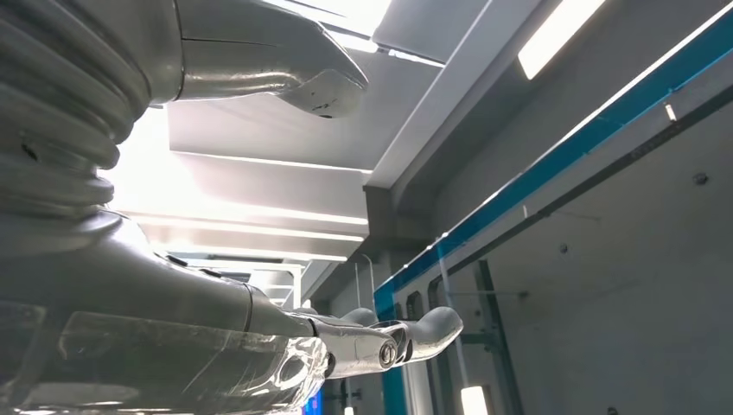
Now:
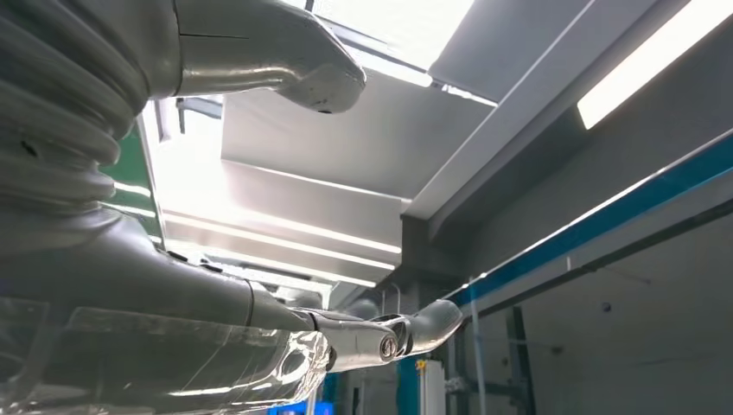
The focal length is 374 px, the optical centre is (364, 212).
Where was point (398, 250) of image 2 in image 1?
[364, 221]
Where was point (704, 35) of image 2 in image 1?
out of view
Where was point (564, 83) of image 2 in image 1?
[506, 37]
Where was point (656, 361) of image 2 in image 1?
[609, 290]
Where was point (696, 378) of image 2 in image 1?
[642, 299]
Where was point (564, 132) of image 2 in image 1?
[510, 85]
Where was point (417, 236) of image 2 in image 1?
[381, 205]
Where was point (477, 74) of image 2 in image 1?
[422, 36]
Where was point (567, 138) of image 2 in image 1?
[514, 90]
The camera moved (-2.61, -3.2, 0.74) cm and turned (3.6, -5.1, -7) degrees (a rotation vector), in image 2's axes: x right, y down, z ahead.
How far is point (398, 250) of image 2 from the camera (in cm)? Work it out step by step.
In image 1: (364, 221)
Lens distortion: small
With the camera's turn undone = (364, 221) rotated by (-3.6, 5.1, 7) degrees = (395, 247)
Shift in x = 395 - 398 = -3 px, too small to triangulate
Depth by eye: about 396.6 cm
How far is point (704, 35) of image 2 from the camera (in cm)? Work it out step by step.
In image 1: out of view, so can't triangulate
Depth by eye: about 136.4 cm
